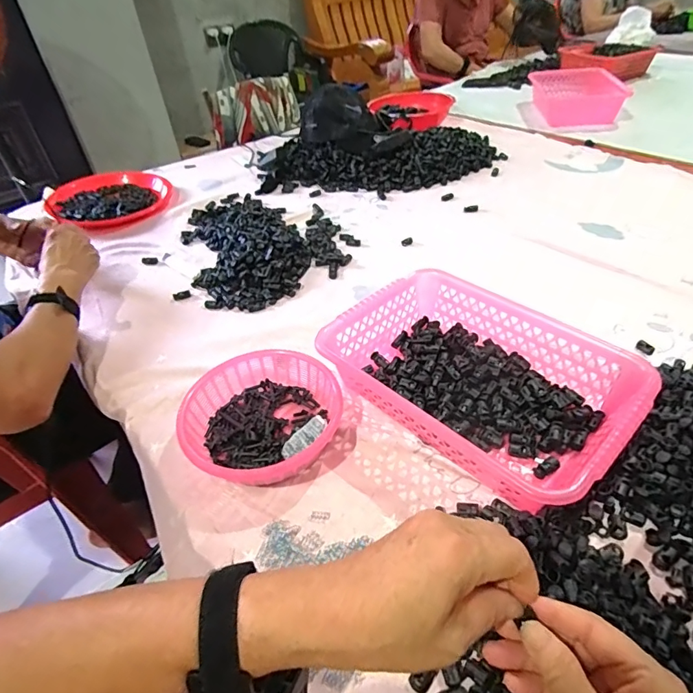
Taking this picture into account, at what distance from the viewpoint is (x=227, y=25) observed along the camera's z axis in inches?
91.17

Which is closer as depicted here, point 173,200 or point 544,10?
point 173,200

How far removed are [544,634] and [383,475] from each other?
0.210m

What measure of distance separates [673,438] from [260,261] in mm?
598

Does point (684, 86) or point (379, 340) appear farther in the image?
point (684, 86)

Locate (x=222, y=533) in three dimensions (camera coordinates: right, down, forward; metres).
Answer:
(-0.117, 0.176, 0.419)

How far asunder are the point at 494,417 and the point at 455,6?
190.8 centimetres

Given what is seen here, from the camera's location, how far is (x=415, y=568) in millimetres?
238

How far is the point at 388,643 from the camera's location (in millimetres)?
225

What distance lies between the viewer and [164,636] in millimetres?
238

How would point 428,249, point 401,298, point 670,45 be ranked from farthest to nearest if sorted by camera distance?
1. point 670,45
2. point 428,249
3. point 401,298

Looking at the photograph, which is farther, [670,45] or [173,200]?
[670,45]

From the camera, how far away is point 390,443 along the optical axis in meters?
0.473

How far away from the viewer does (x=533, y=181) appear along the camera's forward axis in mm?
964

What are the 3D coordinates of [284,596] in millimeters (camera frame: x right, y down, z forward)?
(-34, 136, 242)

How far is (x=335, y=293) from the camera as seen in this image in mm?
702

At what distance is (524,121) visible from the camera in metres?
1.286

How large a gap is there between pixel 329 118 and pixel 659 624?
42.32 inches

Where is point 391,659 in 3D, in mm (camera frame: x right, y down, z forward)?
(23, 159, 226)

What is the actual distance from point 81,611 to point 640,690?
0.308 m

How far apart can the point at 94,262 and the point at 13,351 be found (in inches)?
8.94

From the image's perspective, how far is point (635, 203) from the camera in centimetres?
84.7

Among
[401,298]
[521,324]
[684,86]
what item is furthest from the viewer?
[684,86]
